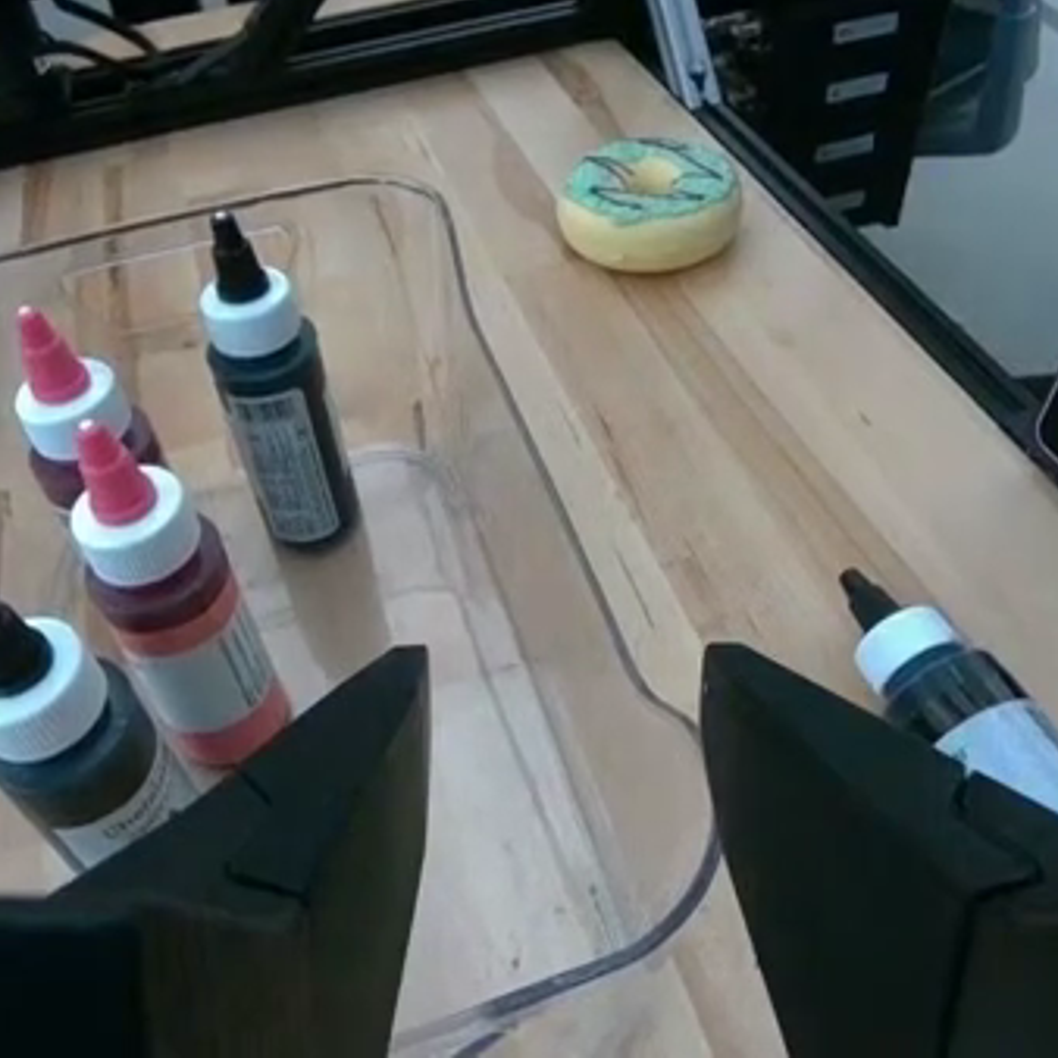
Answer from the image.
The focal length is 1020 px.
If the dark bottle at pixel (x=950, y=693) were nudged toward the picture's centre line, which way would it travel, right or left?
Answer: left
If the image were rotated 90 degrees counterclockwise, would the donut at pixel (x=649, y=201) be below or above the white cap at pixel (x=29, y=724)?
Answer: above
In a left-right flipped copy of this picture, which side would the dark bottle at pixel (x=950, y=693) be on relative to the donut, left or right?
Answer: left
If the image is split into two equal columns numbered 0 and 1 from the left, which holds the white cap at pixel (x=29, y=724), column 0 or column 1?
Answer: column 0
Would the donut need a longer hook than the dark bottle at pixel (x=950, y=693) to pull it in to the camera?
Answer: yes
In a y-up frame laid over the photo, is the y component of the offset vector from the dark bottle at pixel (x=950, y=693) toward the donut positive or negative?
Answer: positive
